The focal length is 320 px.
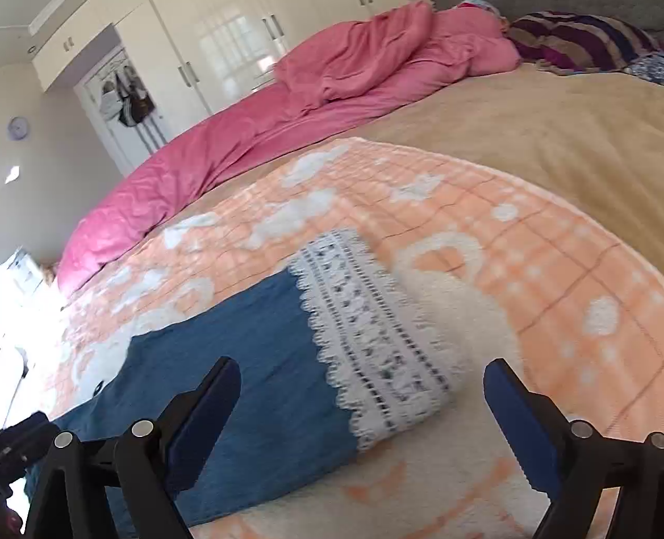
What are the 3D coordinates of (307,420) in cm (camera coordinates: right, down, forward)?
(-1.6, 8.7, 17.1)

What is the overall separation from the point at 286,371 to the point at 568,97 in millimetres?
610

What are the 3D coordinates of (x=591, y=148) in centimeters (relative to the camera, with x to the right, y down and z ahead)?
(29.1, -14.2, 25.5)

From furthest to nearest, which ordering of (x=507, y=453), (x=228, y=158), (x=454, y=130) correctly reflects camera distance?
(x=228, y=158) > (x=454, y=130) > (x=507, y=453)

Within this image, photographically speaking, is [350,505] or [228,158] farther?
[228,158]

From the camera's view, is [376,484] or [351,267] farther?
[351,267]

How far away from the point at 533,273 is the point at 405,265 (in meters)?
0.10

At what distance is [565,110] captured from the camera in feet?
1.16

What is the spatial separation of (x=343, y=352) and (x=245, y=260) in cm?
24.4

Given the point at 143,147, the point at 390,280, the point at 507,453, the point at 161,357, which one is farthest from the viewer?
the point at 143,147

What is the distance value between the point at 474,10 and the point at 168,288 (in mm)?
1158

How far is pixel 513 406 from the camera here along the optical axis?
76 millimetres

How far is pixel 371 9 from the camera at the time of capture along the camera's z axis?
2006 mm

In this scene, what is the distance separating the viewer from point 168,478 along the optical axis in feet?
0.19

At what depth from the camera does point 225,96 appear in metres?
2.31

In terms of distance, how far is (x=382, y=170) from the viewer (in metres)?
0.42

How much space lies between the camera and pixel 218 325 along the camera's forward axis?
28.8 cm

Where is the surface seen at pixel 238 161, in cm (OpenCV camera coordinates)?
(-25.7, -29.0, 80.9)

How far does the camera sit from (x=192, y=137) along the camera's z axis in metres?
0.85

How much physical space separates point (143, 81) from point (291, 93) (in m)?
2.30

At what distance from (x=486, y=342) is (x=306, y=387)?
4.43 inches

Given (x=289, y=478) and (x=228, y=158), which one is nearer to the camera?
(x=289, y=478)

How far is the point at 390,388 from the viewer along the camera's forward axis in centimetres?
15.5
